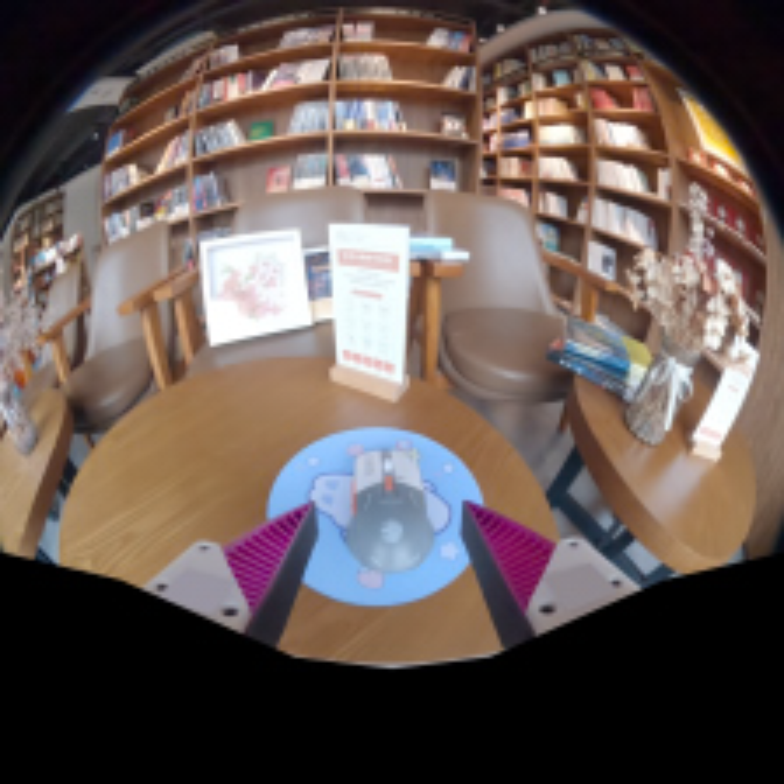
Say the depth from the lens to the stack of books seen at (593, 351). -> 46 cm
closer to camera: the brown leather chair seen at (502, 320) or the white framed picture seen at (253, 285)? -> the white framed picture
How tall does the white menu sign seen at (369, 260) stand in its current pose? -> 20 cm
